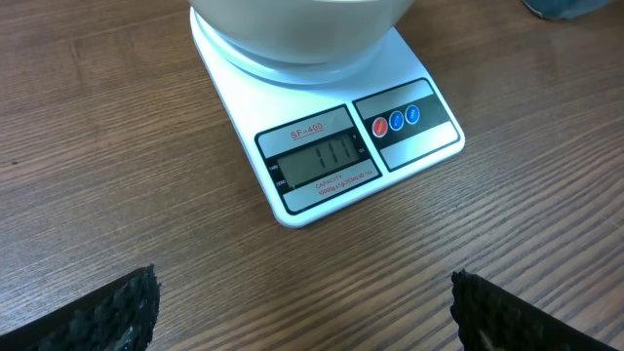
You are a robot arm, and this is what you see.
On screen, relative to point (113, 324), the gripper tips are higher.
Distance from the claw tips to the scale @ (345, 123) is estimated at 0.139 metres.
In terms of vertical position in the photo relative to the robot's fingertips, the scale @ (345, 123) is further up.
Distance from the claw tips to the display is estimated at 0.120 metres.
